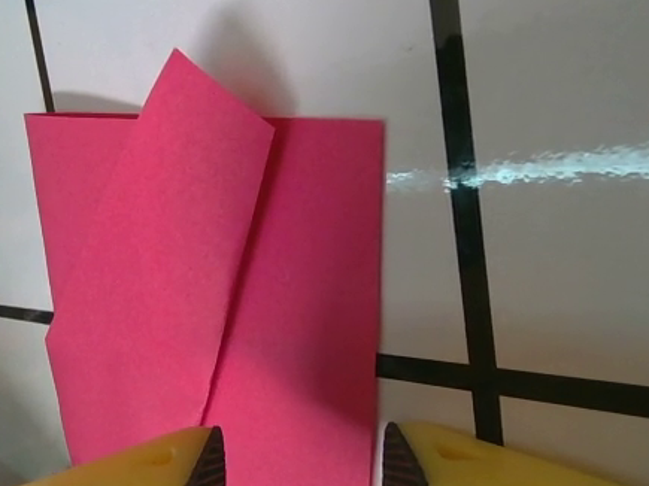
the depth at the spot at pixel (487, 283)? 0.080 meters
Tell me the distance from the viewpoint to the spot at pixel (506, 479). 0.072 meters
What distance separates the spot at pixel (175, 467) from the camera? 0.074 meters
what is distance of the spot at pixel (627, 286) to the camera 0.069 meters
Is the spot at pixel (609, 339) located more distant from the camera compared to the spot at pixel (202, 374)? Write 1 for yes and 0 for no. 0
